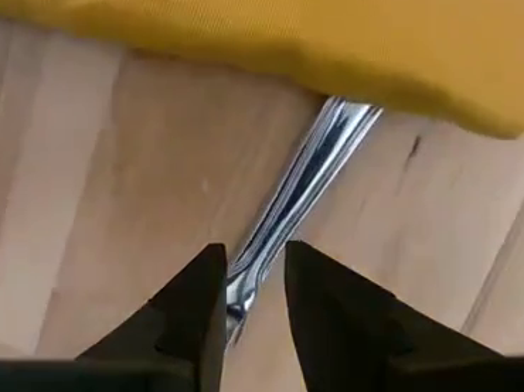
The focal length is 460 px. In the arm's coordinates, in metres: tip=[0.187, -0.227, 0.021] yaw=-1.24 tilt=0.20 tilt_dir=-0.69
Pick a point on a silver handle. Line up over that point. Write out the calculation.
Silver handle: pixel (302, 193)
Where the gripper would land: (226, 217)
Gap right in the image ≈ 0.021 m
Gap up in the image ≈ 0.010 m
Image right, in the arm's axes = (cos(yaw), sin(yaw)) = (cos(-1.24), sin(-1.24)) = (0.325, -0.946)
Image up, in the arm's axes = (-sin(yaw), cos(yaw)) = (0.946, 0.325)
Move = gap right × image right + gap up × image up = 0.021 × (0.325, -0.946) + 0.010 × (0.946, 0.325) = (0.016, -0.017) m
New position = tip + move = (0.187, -0.227) + (0.016, -0.017) = (0.203, -0.244) m
Distance to move = √(0.016² + (-0.017)²) = 0.023 m
Lined up to begin with (within 0.02 m)? 0.023 ≥ 0.02, so no
